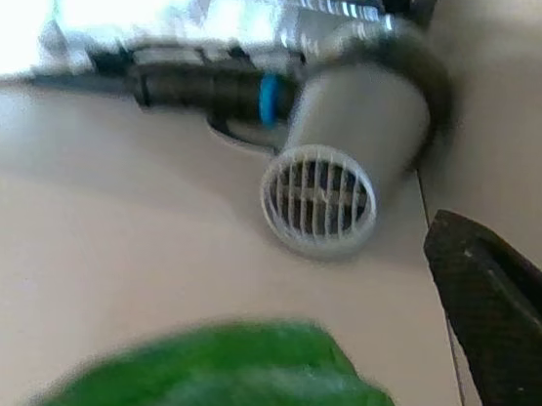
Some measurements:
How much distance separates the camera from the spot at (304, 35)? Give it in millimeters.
Estimated at 455 mm.
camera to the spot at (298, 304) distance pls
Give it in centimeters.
28.8 cm from the camera.
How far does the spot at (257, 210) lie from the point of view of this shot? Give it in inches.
Around 13.7 in.
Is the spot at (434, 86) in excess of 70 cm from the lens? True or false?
False.
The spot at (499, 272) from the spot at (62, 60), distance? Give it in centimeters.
About 40.0 cm, straight-line.
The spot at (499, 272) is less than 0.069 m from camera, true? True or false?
False.
